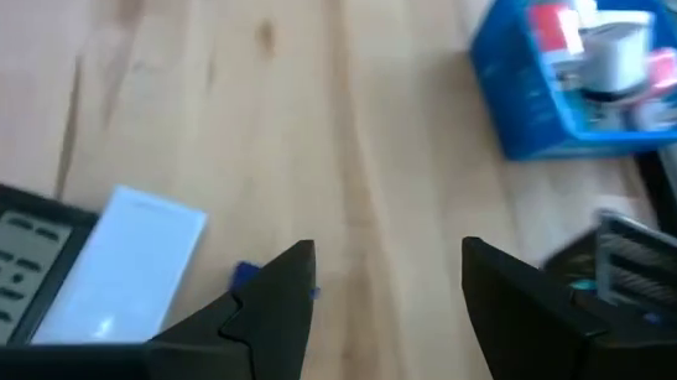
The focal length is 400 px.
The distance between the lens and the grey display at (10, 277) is 5.5 in.
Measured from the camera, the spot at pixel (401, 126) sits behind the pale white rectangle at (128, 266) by 3.2 in.
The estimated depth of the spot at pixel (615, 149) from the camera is 9.7 in.
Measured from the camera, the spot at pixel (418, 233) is 8.2 in away.
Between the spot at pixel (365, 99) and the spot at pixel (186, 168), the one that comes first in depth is the spot at pixel (186, 168).
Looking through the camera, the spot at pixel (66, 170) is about 6.6 in away.
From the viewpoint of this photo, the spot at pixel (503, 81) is 9.4 in away.
